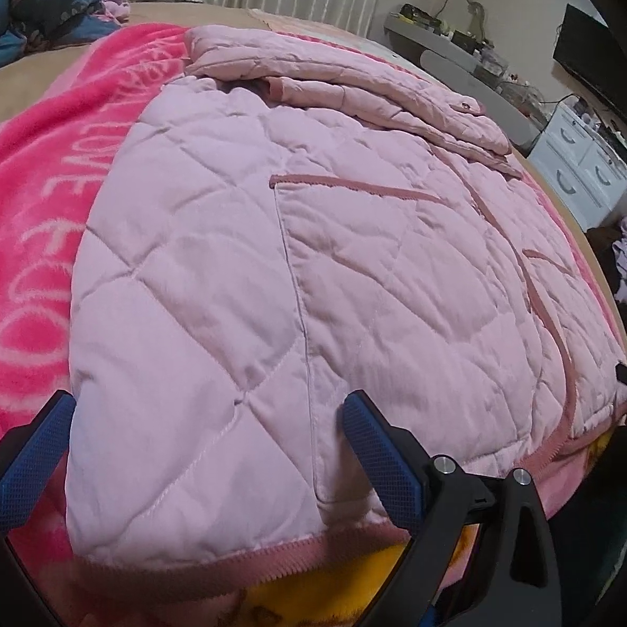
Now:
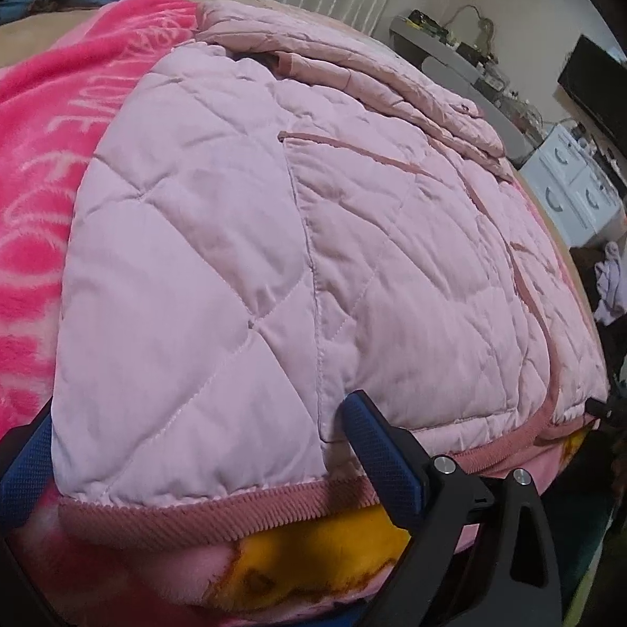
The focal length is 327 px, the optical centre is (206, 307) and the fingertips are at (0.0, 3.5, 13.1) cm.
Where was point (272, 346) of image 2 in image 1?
[261, 419]
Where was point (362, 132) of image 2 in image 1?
[359, 158]
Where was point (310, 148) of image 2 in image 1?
[301, 194]
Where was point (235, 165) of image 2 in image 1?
[222, 228]
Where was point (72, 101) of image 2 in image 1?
[65, 158]
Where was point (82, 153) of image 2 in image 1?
[76, 219]
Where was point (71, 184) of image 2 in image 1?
[68, 257]
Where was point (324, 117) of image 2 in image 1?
[319, 147]
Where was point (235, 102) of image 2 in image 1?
[224, 148]
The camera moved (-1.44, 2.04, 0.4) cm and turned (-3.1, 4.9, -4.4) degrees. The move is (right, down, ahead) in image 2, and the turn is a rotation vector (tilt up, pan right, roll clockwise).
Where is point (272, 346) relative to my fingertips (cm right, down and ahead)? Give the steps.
Same point in image 1: (261, 419)
Lens distortion: too large to triangulate
Depth ≈ 10.0 cm
Right of the camera = (x − centre x) × depth ÷ focal length = (272 − 206) × 10.0 ÷ 327 = 2.0 cm
Down from the camera = (y − centre y) × depth ÷ focal length = (346 − 307) × 10.0 ÷ 327 = 1.2 cm
Offset = (right, down, depth) − fingertips = (2.0, 1.2, 10.0) − (0.0, 3.5, 13.1) = (2.0, -2.3, -3.1) cm
Would the fingertips close on that exact spot? no
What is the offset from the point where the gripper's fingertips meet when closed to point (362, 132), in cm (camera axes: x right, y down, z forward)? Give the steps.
Same point in image 1: (359, 158)
Lens distortion: too large to triangulate
Depth ≈ 19.4 cm
Right of the camera ≈ 11.4 cm
Down from the camera ≈ -12.8 cm
Offset = (right, down, depth) − fingertips = (11.4, -12.8, 19.4) − (0.0, 3.5, 13.1) = (11.4, -16.3, 6.3) cm
Would the fingertips close on that exact spot? no
